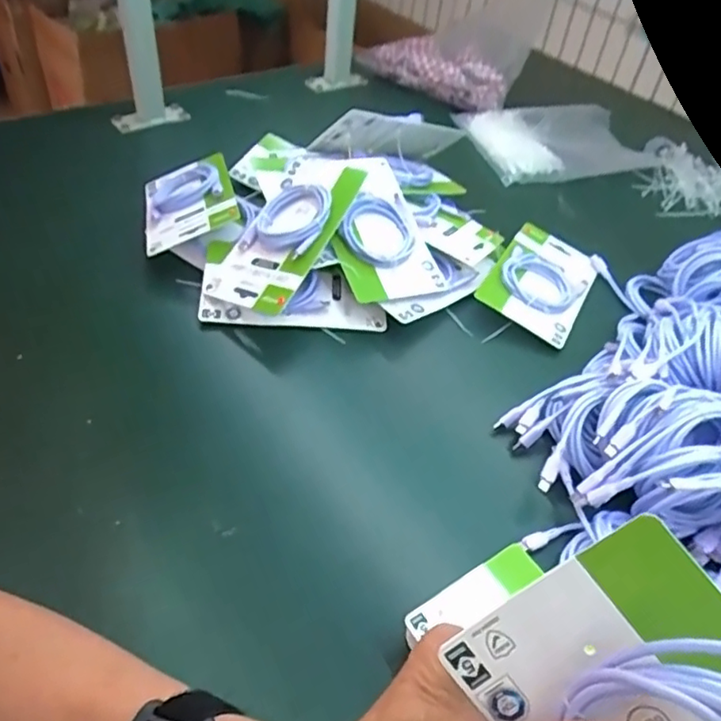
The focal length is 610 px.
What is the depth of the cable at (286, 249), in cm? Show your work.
Opposite edges: (340, 166), (245, 307)
Physical size ≈ 16.6 cm
Size in the image = sqrt((340 - 245)^2 + (307 - 166)^2) = 170 px
Distance from the camera = focal length * physical size / size in the image = 610 * 16.6 / 170 = 59.6 cm
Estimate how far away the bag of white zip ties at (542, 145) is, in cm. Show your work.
Opposite edges: (452, 115), (657, 164)
Physical size ≈ 30.9 cm
Size in the image = sqrt((657 - 452)^2 + (164 - 115)^2) = 211 px
Distance from the camera = focal length * physical size / size in the image = 610 * 30.9 / 211 = 89.3 cm
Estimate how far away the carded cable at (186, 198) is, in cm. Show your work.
Opposite edges: (145, 222), (232, 184)
Physical size ≈ 10.4 cm
Size in the image = sqrt((232 - 145)^2 + (222 - 184)^2) = 95 px
Distance from the camera = focal length * physical size / size in the image = 610 * 10.4 / 95 = 66.8 cm
